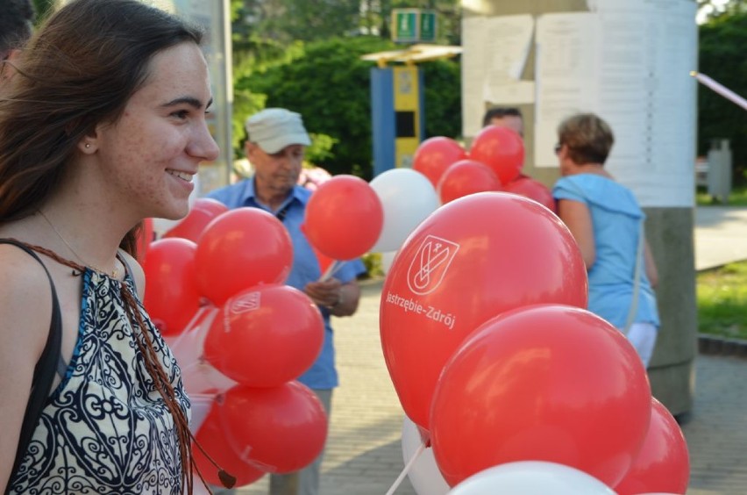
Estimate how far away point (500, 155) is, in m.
5.449
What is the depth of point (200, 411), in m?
3.520
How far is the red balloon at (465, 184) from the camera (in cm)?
502.7
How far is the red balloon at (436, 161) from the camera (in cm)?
571.9
